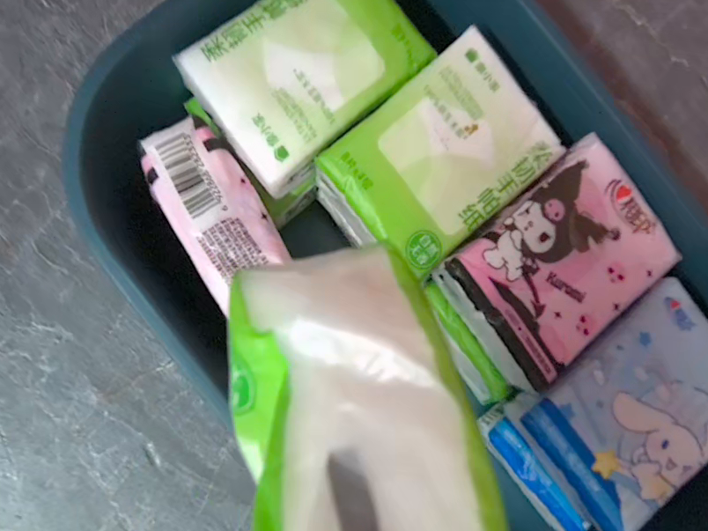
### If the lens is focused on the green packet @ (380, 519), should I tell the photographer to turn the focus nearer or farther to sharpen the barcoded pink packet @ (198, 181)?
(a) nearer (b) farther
b

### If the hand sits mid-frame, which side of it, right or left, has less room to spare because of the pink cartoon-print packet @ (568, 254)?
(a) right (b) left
a

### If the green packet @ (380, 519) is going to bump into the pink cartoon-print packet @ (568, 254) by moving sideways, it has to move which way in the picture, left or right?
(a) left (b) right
b

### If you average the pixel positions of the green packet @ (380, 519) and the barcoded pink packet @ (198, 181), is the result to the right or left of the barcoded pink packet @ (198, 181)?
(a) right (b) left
a

